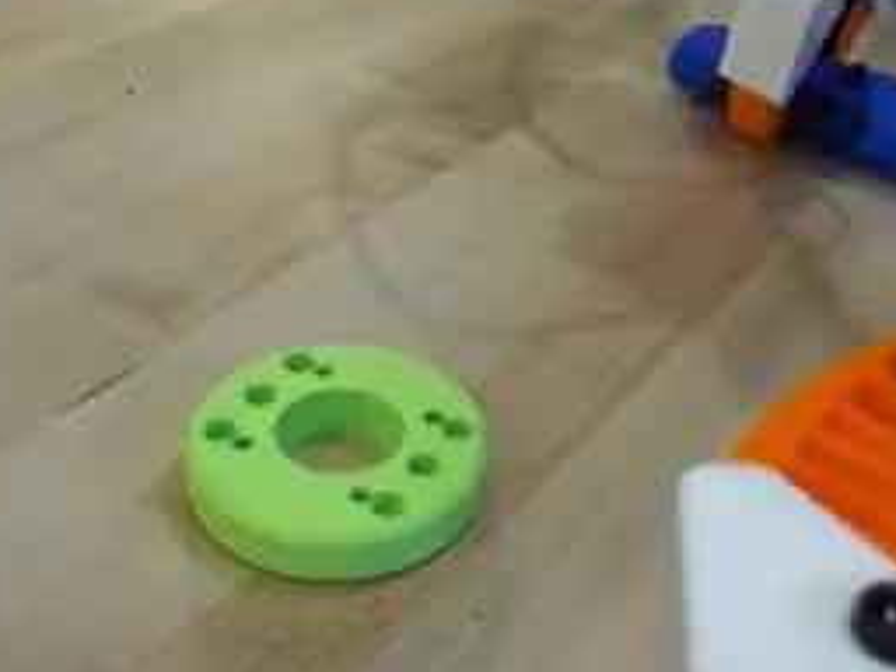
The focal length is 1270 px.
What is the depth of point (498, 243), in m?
0.51
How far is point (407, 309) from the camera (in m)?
0.47
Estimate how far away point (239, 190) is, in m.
0.51
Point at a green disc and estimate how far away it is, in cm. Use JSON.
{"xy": [334, 439], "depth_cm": 40.1}
